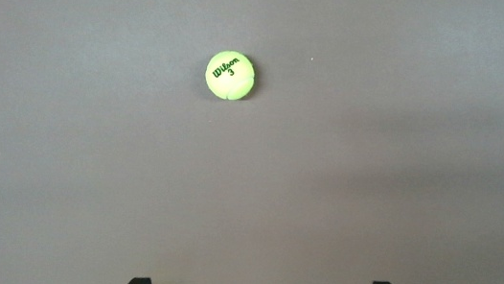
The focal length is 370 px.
camera depth of the tennis ball located at [230, 73]:
505 mm
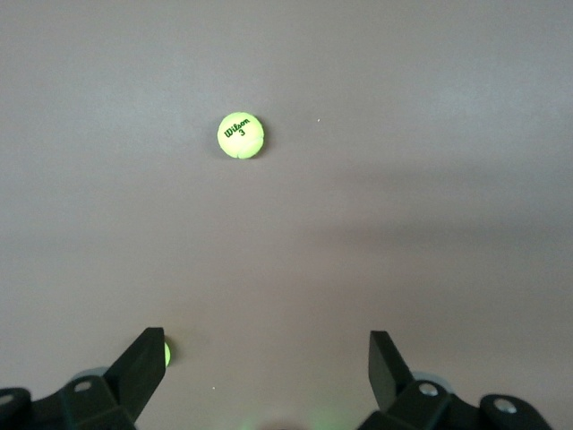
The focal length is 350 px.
camera depth of the tennis ball located at [239, 134]:
495 mm
